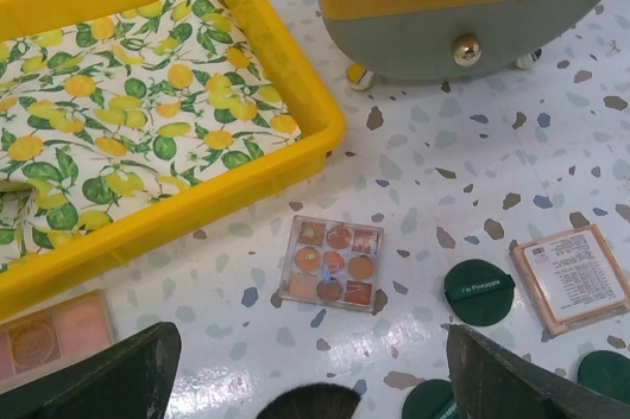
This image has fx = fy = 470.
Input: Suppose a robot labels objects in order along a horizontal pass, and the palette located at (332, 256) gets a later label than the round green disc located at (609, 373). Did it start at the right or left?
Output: right
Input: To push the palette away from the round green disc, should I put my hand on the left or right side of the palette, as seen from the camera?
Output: right
